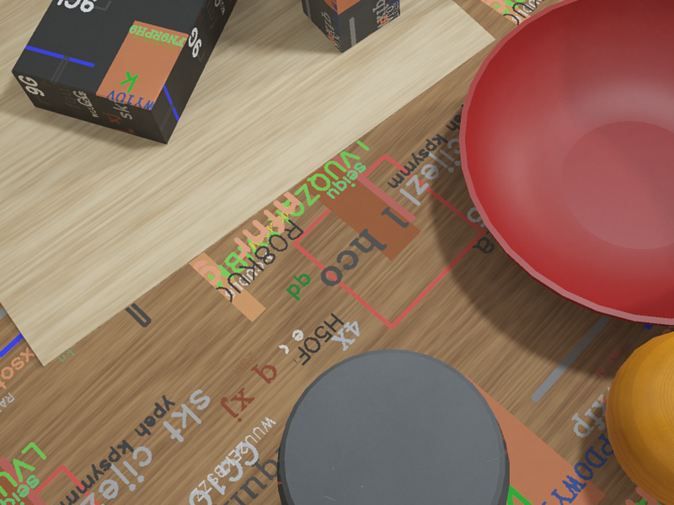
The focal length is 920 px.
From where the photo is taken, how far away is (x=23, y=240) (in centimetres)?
51.7

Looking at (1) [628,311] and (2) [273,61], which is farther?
(2) [273,61]

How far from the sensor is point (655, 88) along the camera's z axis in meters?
0.52

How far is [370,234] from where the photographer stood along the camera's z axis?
0.51 meters

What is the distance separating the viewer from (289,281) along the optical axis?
0.50 metres

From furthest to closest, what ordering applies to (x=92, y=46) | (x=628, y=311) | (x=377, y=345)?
(x=92, y=46) → (x=377, y=345) → (x=628, y=311)

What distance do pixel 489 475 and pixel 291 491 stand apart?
67mm

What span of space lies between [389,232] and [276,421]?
0.12m

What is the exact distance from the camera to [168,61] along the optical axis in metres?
0.51

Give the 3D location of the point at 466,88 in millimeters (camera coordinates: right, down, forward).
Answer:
(75, -96, 539)

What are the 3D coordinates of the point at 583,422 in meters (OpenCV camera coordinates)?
(0.121, 0.084, 0.455)

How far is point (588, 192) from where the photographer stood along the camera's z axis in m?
0.50

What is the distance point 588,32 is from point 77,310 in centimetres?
32.0

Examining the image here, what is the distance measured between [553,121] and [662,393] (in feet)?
0.61

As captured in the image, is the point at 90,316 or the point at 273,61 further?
the point at 273,61

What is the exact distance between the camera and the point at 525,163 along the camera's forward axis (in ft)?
1.66

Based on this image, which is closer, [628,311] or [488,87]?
[628,311]

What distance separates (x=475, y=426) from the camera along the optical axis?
1.048ft

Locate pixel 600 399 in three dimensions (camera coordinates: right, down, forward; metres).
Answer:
(0.131, 0.073, 0.459)

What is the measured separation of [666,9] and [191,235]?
0.29 meters

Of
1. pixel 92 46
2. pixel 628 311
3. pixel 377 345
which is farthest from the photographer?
pixel 92 46

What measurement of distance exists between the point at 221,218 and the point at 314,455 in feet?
0.73

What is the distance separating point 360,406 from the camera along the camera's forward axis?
325 millimetres
